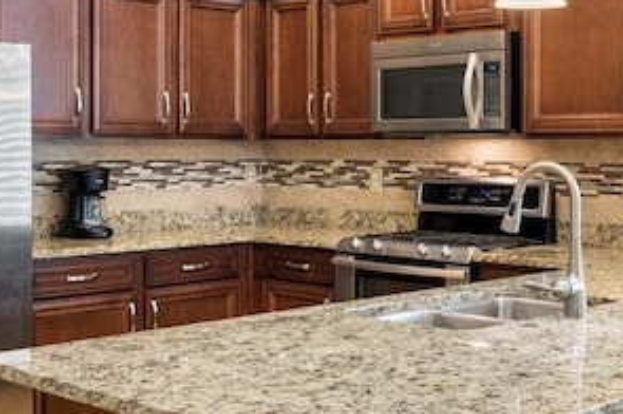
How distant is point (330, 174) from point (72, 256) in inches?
67.9

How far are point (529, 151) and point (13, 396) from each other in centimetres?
244

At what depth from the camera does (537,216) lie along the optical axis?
484 centimetres

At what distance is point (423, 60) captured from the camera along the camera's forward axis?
4.88 metres

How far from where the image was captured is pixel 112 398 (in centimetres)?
205

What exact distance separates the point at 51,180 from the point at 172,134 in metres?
0.61

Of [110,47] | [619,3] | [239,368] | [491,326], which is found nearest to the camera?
[239,368]

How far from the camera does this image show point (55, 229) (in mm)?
5348

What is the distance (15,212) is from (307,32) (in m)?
1.92

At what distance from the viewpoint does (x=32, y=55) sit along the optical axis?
491cm

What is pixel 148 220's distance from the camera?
576cm

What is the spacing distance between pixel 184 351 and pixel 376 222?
131 inches

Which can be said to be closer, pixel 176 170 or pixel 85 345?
pixel 85 345

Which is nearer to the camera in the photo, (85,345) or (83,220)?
(85,345)

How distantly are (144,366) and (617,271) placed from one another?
2160 millimetres

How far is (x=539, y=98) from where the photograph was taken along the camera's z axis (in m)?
4.59

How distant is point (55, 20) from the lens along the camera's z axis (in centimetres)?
499

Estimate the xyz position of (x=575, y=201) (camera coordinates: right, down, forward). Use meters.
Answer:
(0.66, -0.01, 2.75)

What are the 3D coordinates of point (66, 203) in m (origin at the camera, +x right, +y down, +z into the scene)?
(-1.16, -0.02, 5.35)

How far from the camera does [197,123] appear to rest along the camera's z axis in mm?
5560

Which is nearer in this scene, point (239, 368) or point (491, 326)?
point (239, 368)

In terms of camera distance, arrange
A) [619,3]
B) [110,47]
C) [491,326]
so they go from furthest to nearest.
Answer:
[110,47] → [619,3] → [491,326]

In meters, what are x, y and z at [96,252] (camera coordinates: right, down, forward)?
(-0.91, 0.19, 4.77)
